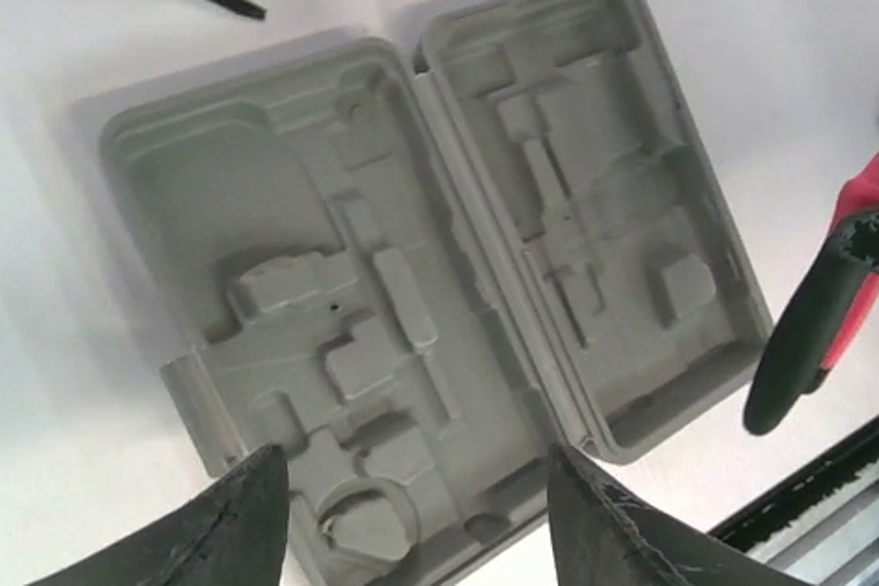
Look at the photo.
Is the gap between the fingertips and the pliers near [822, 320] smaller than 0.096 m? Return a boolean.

False

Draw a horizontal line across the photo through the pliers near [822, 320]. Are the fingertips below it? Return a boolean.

True.

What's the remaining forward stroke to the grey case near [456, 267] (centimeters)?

Approximately 14.2 cm.

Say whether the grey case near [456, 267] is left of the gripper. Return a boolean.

False

